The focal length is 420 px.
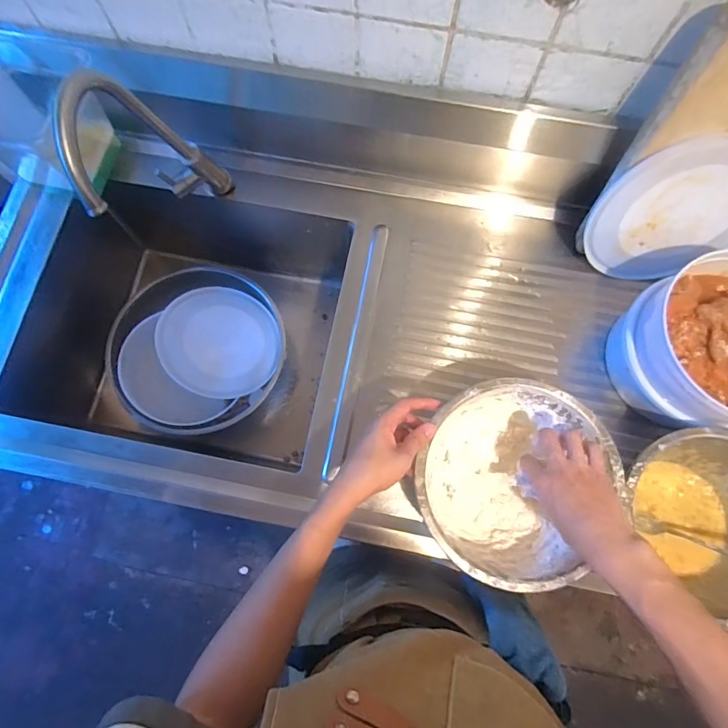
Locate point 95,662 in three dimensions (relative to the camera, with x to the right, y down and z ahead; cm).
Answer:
(-82.7, 91.8, 124.1)

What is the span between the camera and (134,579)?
1.309 metres

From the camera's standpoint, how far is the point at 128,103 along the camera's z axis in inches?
18.75

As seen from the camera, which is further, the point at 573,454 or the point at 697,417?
the point at 697,417

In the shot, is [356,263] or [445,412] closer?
[445,412]

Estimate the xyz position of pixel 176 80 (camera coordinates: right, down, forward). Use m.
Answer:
(-0.287, -0.431, 0.658)

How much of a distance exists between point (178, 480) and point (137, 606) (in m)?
1.044

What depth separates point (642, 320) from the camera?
54.4 centimetres

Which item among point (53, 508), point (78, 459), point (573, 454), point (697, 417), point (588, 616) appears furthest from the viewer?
point (53, 508)

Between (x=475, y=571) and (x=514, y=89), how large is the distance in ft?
1.948

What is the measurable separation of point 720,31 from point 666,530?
1.785 feet

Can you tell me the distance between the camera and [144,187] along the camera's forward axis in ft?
2.499

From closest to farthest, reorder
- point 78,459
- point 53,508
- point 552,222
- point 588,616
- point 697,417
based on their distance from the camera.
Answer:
1. point 697,417
2. point 78,459
3. point 552,222
4. point 588,616
5. point 53,508

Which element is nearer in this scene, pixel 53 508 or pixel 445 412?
pixel 445 412

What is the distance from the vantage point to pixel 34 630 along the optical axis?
1.250 meters

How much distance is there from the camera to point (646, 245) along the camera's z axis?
0.605 metres

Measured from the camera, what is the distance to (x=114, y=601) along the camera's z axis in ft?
4.246

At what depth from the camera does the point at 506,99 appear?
574 millimetres

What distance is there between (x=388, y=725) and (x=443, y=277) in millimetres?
553

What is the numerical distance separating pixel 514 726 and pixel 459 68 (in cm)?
68.2

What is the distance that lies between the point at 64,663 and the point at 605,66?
1.862m

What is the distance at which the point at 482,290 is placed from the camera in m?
0.655

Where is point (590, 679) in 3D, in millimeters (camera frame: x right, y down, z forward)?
(663, 926, 1201)
